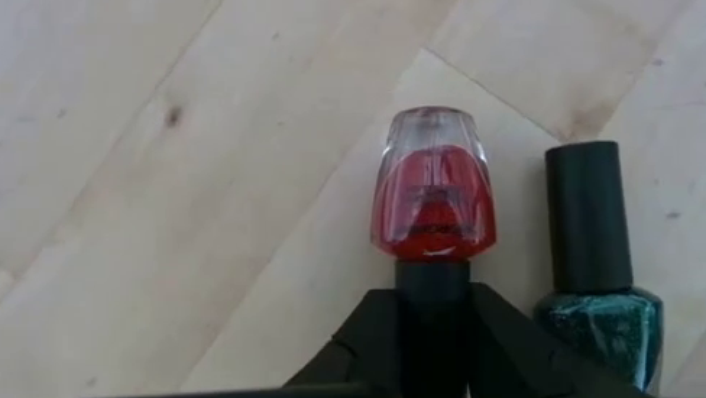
The camera is separated from the red nail polish bottle located at (x=433, y=201) by 0.085m.
Going straight from the surface at (x=379, y=31) to the red nail polish bottle located at (x=433, y=201) covers 0.041m.
The estimated depth of the dark green bottle located at (x=596, y=290) from the camera is 0.084m.
In this image, the depth of the surface at (x=700, y=342) is roughly 0.094m.
The distance between the lens and the surface at (x=379, y=31) is 0.101m.
The straight-line distance between the dark green bottle located at (x=596, y=290) and the surface at (x=251, y=49) is 0.086m.
The distance between the lens and the surface at (x=522, y=104) is 0.099m.
